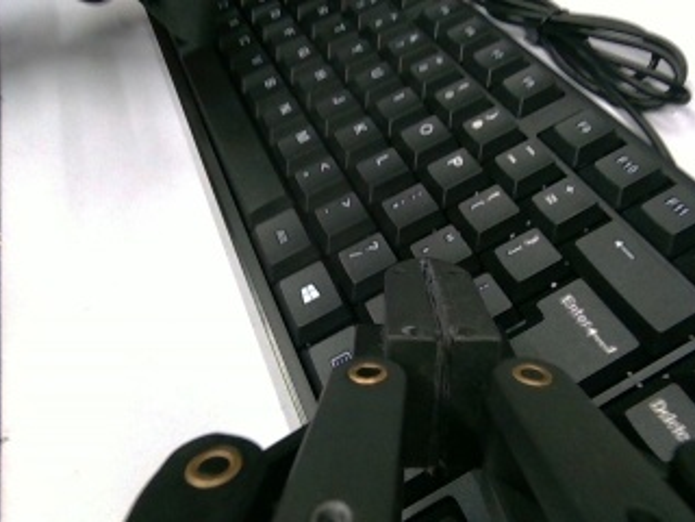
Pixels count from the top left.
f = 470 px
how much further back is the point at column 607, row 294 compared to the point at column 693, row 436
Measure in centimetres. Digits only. 2.2
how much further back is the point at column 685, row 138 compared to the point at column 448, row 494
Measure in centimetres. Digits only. 6.1
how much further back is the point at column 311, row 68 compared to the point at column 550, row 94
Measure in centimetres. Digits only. 3.8
